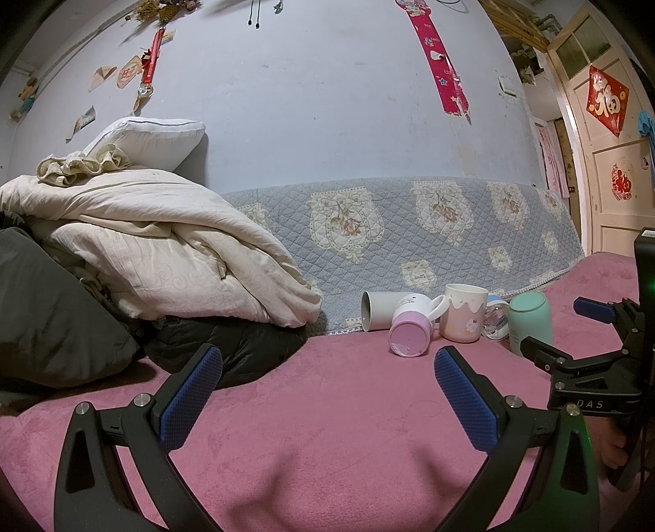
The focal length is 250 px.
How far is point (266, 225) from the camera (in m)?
0.63
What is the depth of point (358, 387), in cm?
28.2
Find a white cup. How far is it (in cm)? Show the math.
Position in the image: (378, 305)
Endpoints: (384, 329), (385, 292)
Size in pixels = √((385 − 384)² + (329 − 292)²) = 37 px
Physical size ≈ 7.2 cm
Depth = focal length × physical size / size in pixels = 250 × 7.2 / 37 = 48.6 cm
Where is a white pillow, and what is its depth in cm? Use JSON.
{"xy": [153, 143], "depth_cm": 40.5}
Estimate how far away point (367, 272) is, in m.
0.62
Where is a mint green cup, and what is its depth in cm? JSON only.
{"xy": [528, 314], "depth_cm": 29.7}
